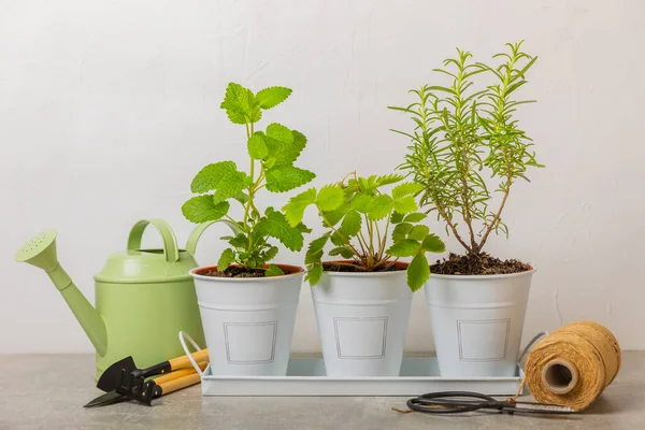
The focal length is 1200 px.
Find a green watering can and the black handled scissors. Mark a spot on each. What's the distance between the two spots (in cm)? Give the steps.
Green watering can: pixel (131, 297), depth: about 138.5 cm
Black handled scissors: pixel (476, 404), depth: about 126.9 cm
Difference across the image: about 39.8 cm
Depth difference = 138.5 - 126.9 = 11.6 cm
Straight-line distance = sqrt(difference across the image^2 + depth difference^2) = sqrt(39.8^2 + 11.6^2) = 41.5 cm
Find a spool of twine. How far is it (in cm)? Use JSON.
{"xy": [573, 364], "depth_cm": 123.8}
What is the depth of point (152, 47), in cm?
154.0
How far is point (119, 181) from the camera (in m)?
1.554
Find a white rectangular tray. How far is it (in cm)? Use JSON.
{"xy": [357, 386], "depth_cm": 132.6}
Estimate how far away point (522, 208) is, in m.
1.541
